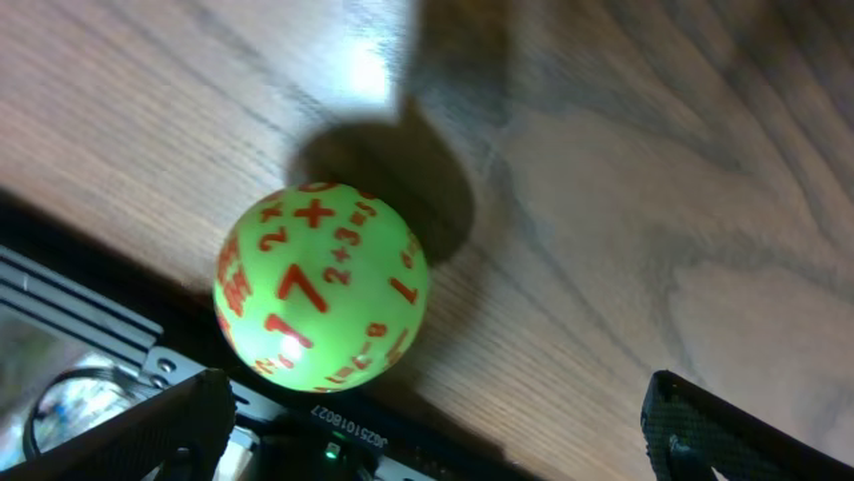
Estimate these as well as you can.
Query: Relative to the gripper's current aim, how far over and up or down is the green ball at 322,286 (cm)?
Result: 2.8 cm to the left, then 1.1 cm up.
Query: How much more forward travel do the fingers need to be level with the green ball at 322,286 (cm)?
Result: 2.7 cm.
